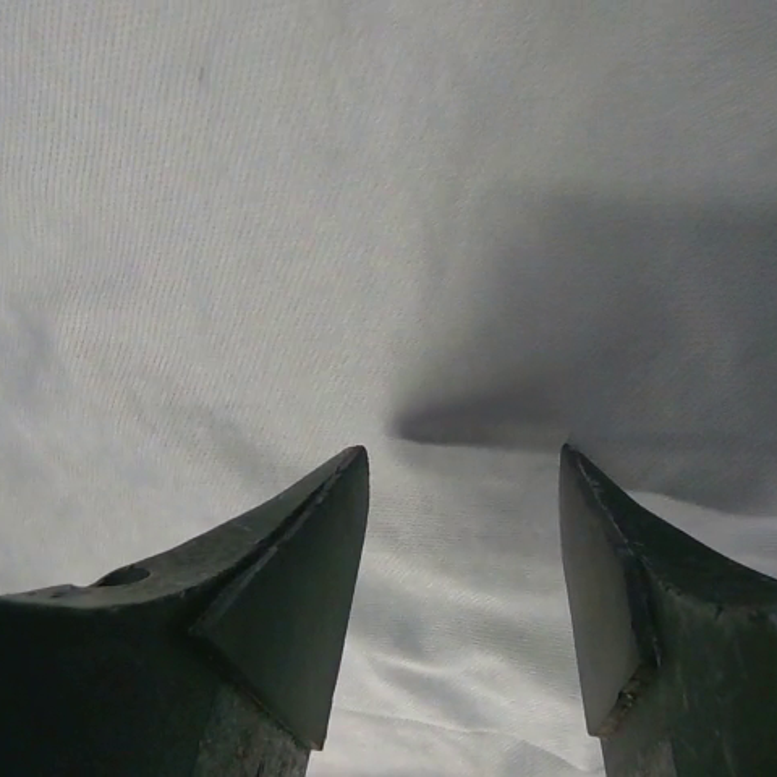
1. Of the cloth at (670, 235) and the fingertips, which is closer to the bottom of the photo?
the fingertips
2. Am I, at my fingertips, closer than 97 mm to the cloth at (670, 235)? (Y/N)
Y
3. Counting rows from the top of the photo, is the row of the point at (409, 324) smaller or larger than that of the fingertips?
smaller
